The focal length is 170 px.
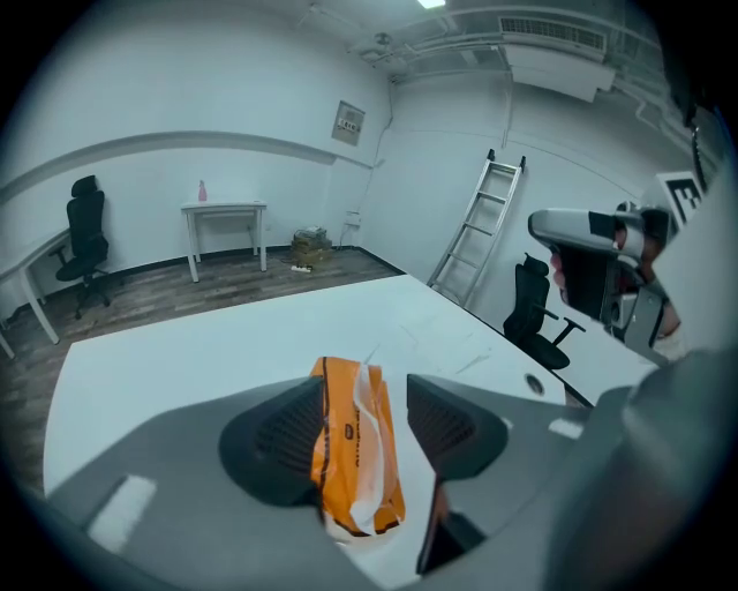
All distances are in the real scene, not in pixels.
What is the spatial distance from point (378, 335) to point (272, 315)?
0.186 meters

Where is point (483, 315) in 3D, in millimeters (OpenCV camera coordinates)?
(1282, 244, 1653)

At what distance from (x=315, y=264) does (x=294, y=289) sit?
1.852ft

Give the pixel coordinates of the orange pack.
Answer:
(346, 444)

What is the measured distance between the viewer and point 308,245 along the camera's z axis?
1.902 meters

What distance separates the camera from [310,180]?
5.901ft

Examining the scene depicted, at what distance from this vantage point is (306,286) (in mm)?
1586

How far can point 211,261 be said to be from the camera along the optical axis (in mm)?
1493

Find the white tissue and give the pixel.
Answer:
(371, 423)

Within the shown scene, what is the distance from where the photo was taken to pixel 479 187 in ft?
4.206

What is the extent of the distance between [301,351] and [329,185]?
227.5 cm

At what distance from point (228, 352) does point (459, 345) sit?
0.396 m

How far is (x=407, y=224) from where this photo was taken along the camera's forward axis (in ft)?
6.692

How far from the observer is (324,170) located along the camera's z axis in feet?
5.952

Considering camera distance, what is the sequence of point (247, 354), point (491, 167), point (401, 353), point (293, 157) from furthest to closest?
point (293, 157)
point (491, 167)
point (401, 353)
point (247, 354)

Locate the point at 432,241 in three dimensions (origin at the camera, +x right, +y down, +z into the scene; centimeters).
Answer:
(78.5, -59.0, 187.8)

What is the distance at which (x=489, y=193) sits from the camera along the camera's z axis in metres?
1.344

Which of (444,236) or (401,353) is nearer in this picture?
(401,353)

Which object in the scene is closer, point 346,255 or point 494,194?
point 494,194
